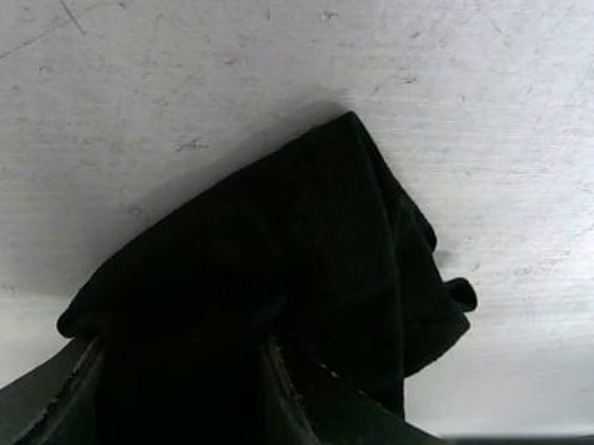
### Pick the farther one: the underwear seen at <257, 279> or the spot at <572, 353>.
the spot at <572, 353>

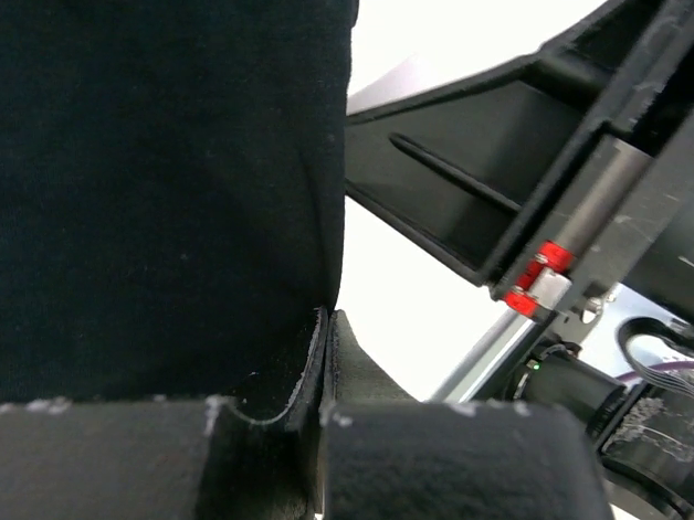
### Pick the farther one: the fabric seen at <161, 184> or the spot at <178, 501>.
the fabric seen at <161, 184>

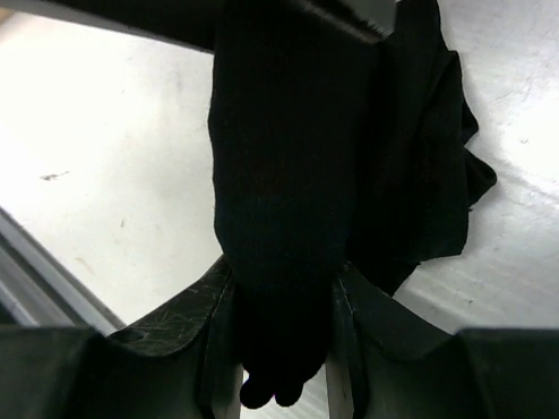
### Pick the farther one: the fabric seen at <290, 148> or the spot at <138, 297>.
the spot at <138, 297>

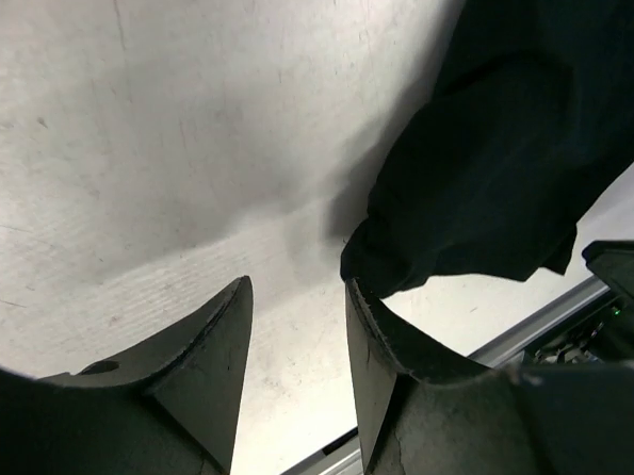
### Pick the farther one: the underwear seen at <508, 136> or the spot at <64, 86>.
the underwear seen at <508, 136>

